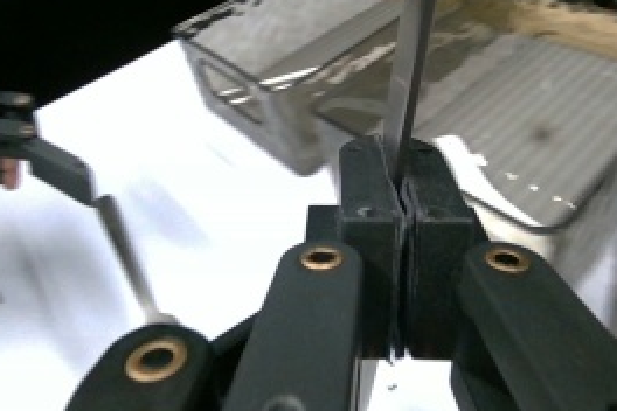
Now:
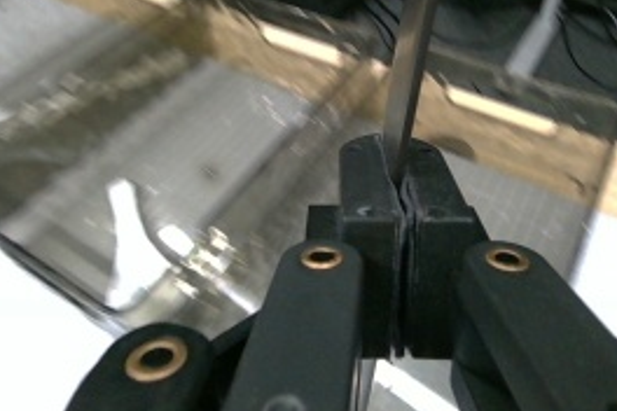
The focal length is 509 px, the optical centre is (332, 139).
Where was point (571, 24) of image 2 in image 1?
out of view
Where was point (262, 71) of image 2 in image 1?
[582, 41]
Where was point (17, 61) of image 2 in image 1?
[316, 30]
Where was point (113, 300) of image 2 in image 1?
hidden
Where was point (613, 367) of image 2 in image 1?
on the gripper
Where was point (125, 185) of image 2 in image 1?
[449, 142]
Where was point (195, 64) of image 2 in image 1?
[499, 34]
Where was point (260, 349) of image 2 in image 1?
on the gripper
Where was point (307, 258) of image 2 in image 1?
on the gripper
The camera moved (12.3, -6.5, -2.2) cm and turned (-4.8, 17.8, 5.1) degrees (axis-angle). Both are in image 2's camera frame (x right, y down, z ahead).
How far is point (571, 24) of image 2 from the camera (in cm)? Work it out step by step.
Match in image 1: out of view, so can't triangulate
Estimated depth ≈ 151.0 cm
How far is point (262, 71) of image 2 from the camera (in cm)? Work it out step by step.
Match in image 1: (582, 41)
Lens distortion: small
Without the rotation = (582, 41) rotated by (4.8, -17.8, -5.1) degrees = (399, -7)
Parallax in x = 399 - 262 = 137 px
Pixels from centre = 399 - 332 = 67 px
Depth = (focal length * move right - pixels from centre * move ahead) / parallax = (509 * 12.3 - 67 * (-2.2)) / 137 = (6260.7 - (-147.4)) / 137 = 6408.1 / 137 = 46.8 cm
